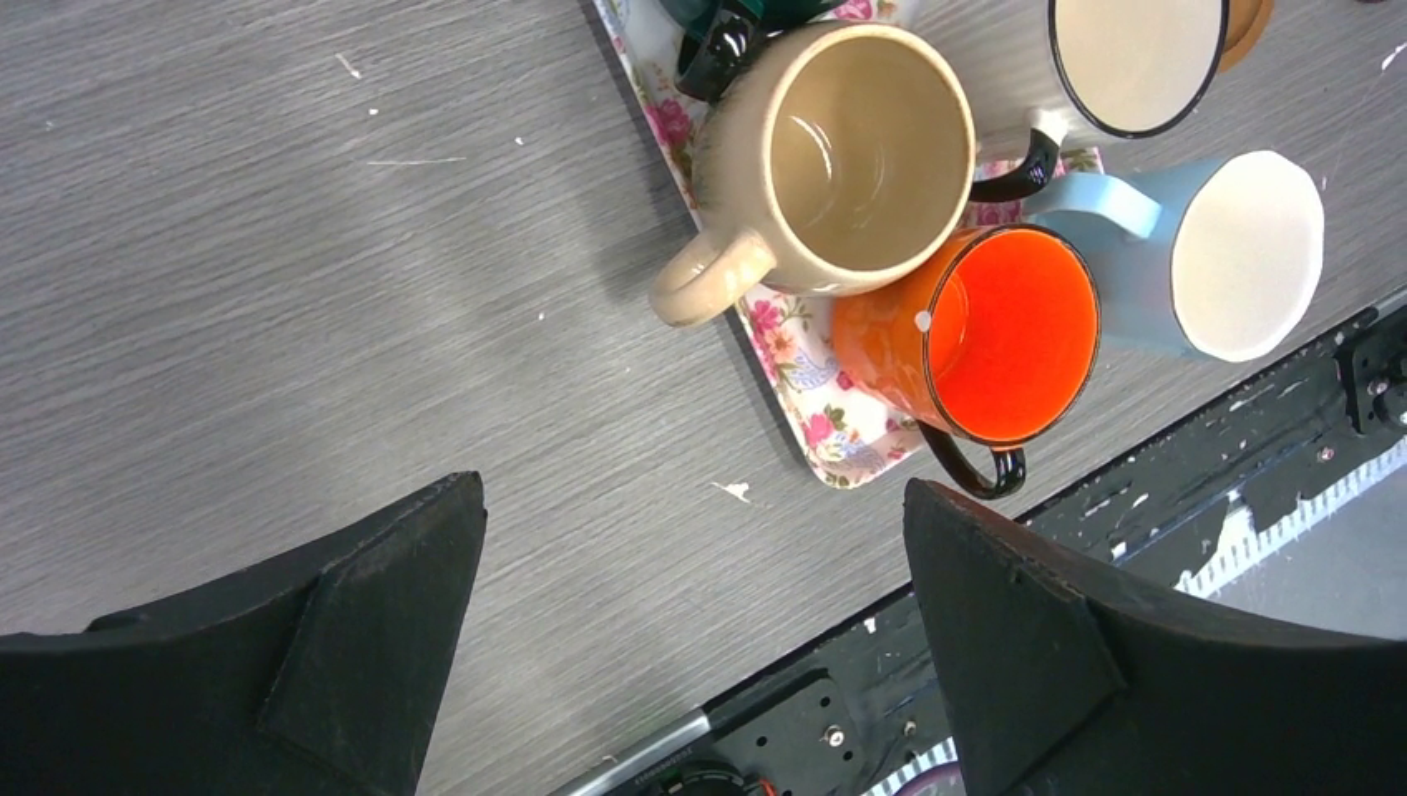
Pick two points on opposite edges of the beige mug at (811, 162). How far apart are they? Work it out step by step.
Physical size ≈ 10.3 cm
Opposite edges: (694, 185), (973, 132)
Size in the image = √((973 - 694)² + (185 - 132)²) = 284 px
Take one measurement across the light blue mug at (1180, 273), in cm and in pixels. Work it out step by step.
Physical size ≈ 7.3 cm
Opposite edges: (1168, 170), (1190, 353)
Size in the image = √((1190 - 1168)² + (353 - 170)²) = 184 px
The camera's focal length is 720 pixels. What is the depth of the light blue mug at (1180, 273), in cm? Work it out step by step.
Distance = focal length × physical size / size in the image = 720 × 7.3 / 184 = 28.6 cm
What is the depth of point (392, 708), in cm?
10.7
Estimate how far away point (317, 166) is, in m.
0.277
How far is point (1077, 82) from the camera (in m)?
0.267
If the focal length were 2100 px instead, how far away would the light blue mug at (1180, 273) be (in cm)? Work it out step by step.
Distance = focal length × physical size / size in the image = 2100 × 7.3 / 184 = 83.3 cm
